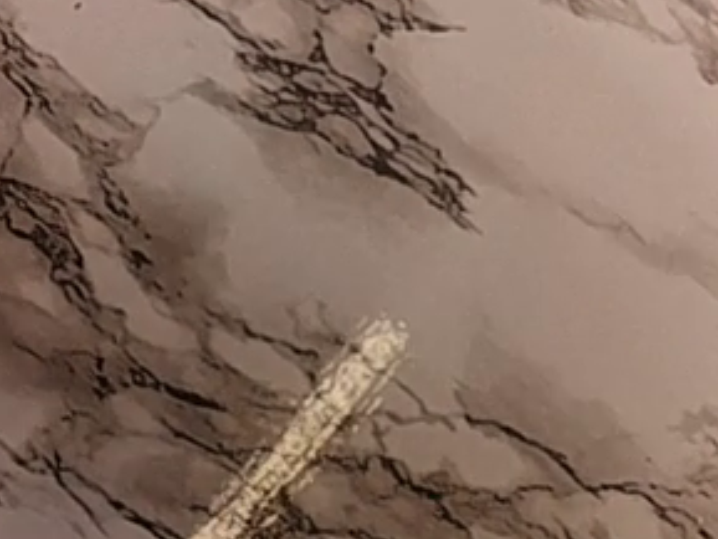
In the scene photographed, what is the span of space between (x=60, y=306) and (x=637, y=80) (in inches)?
6.61

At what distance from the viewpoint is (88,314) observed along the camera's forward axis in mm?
176

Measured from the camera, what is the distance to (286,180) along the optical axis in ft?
0.65

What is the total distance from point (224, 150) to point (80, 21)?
51 mm

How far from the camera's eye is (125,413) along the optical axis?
0.561 ft

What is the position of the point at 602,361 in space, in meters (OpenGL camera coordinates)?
(0.059, -0.022, -0.202)

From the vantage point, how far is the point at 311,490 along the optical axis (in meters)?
0.17

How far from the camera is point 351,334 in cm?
18.9

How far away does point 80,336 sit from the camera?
0.571ft

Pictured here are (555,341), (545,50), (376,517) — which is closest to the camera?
(376,517)

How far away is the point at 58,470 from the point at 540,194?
132 millimetres

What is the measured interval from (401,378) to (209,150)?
6.8 cm

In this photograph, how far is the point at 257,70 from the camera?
20.5 centimetres

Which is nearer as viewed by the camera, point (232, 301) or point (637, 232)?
point (232, 301)

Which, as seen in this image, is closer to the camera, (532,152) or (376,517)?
(376,517)

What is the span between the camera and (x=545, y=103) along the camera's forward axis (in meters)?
0.22

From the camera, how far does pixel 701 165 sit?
23.1cm

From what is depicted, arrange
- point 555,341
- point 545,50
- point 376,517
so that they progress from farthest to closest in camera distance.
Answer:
point 545,50 → point 555,341 → point 376,517

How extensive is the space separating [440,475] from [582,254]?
6.8 centimetres

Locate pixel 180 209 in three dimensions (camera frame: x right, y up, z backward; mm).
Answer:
(-40, 14, -189)

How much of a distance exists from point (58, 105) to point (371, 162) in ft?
0.25

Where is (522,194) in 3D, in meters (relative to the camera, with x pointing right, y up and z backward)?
(0.041, 0.019, -0.212)
